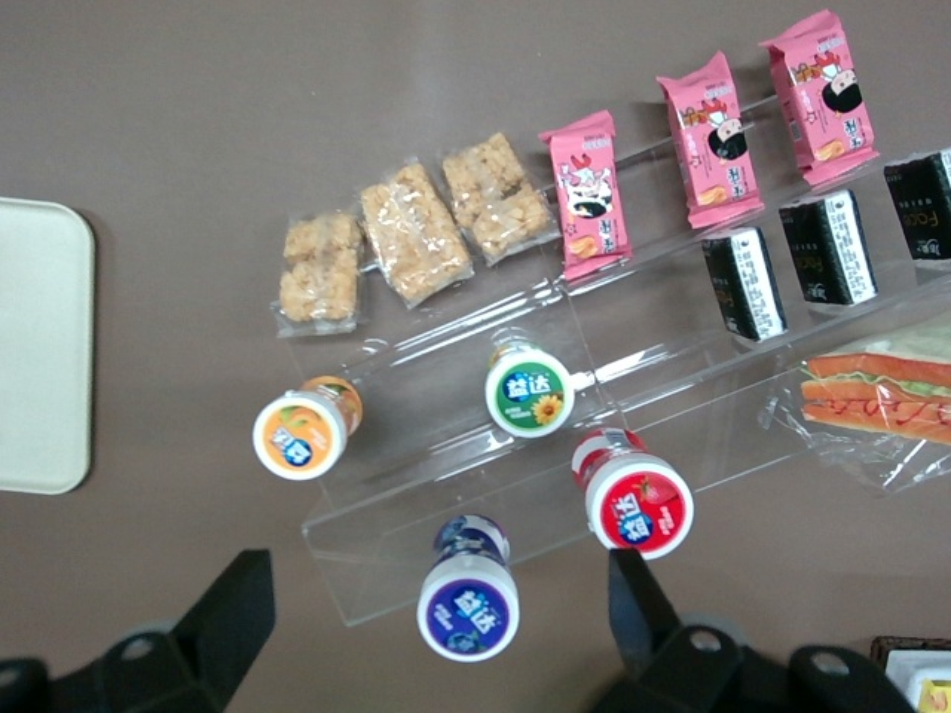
<question>Give a pixel on a blue-lidded bottle, and its distance along the optical axis in cm.</question>
<answer>column 468, row 602, 31 cm</answer>
